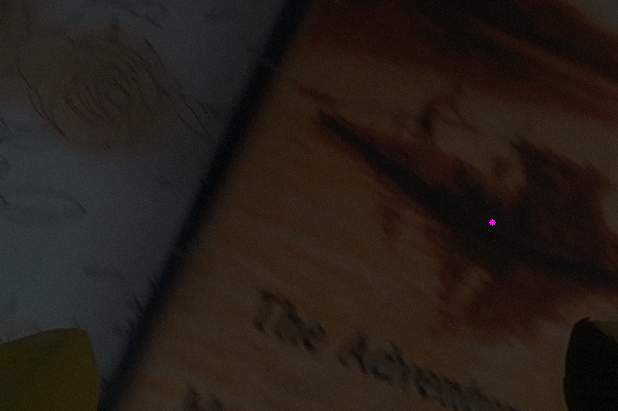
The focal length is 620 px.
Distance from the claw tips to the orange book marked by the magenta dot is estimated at 55 mm.
